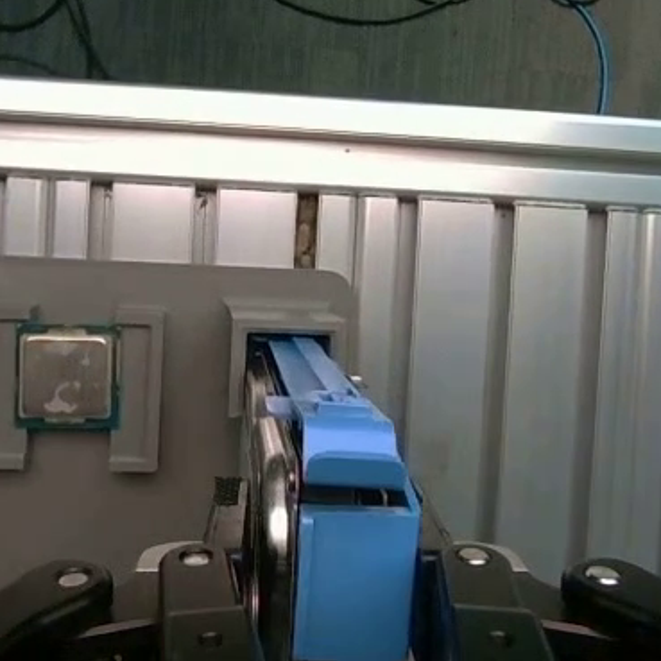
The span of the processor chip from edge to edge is 0.03 meters.
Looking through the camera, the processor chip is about 0.25 meters away.
